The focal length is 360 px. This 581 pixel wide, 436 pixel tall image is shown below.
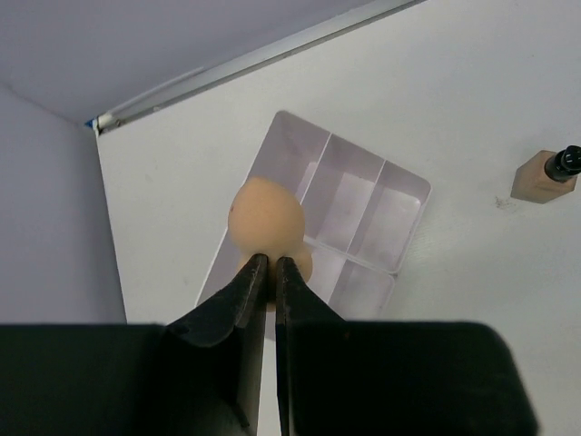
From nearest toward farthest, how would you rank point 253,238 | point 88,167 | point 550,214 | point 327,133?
point 253,238 → point 327,133 → point 550,214 → point 88,167

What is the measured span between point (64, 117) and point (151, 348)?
604 mm

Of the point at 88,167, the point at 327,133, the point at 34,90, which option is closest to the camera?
the point at 327,133

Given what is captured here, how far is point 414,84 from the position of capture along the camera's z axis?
411 mm

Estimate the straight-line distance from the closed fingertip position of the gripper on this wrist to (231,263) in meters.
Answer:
0.176

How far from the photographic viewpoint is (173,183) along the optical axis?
1.592 ft

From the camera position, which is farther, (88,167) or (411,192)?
(88,167)

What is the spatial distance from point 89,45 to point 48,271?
27.2 centimetres

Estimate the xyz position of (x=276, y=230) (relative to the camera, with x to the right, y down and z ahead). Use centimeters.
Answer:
(-0.4, 0.3, 14.6)

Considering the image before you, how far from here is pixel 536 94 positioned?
0.373 m

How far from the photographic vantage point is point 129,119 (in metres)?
0.540

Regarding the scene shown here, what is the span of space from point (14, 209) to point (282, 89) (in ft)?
1.154

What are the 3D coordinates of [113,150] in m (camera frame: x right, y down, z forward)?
(-0.258, -0.108, 0.523)

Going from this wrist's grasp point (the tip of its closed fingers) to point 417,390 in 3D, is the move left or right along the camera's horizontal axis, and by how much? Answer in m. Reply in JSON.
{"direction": "right", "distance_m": 0.017}

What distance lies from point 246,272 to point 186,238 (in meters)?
0.367

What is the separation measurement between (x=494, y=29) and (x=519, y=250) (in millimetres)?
248

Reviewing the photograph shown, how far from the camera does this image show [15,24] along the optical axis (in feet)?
1.183

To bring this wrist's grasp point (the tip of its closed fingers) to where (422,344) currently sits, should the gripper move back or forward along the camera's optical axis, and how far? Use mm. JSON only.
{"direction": "back", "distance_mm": 117}

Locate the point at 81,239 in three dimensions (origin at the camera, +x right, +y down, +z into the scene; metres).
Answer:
(-0.285, 0.022, 0.488)

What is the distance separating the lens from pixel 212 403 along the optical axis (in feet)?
0.205

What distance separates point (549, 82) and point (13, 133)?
2.038ft

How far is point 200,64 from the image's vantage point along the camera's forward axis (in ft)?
1.618

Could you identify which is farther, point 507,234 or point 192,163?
point 192,163

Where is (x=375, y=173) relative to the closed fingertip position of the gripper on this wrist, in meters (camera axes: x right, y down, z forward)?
(0.098, -0.070, 0.222)

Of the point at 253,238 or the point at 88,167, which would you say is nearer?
the point at 253,238

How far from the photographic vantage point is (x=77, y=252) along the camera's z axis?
0.476 metres

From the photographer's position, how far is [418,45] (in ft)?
1.364
